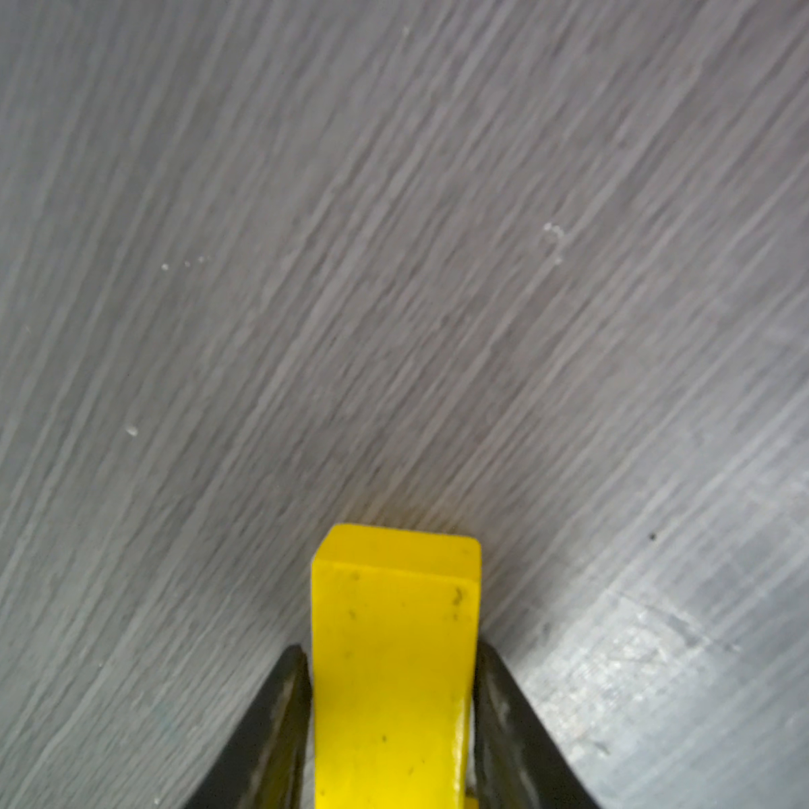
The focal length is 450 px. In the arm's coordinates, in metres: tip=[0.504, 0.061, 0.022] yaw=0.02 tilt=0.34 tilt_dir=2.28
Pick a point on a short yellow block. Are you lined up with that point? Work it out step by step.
Short yellow block: at (395, 582)
Spot straight below the gripper: (403, 665)
Error right in the picture ≈ 0.000 m
Error up in the picture ≈ 0.025 m
Picture right, in the arm's axes = (cos(yaw), sin(yaw)) = (cos(0.02), sin(0.02)) = (1.000, 0.020)
Picture up, in the arm's axes = (-sin(yaw), cos(yaw)) = (-0.020, 1.000)
Move = error right · picture right + error up · picture up = 0.000 · (1.000, 0.020) + 0.025 · (-0.020, 1.000) = (-0.001, 0.025) m
Target = tip + move = (0.504, 0.061) + (-0.001, 0.025) = (0.503, 0.086) m
Length of the move = √((-0.001)² + 0.025²) = 0.025 m
Lined up (within 0.02 m)? 0.025 ≥ 0.02, so no
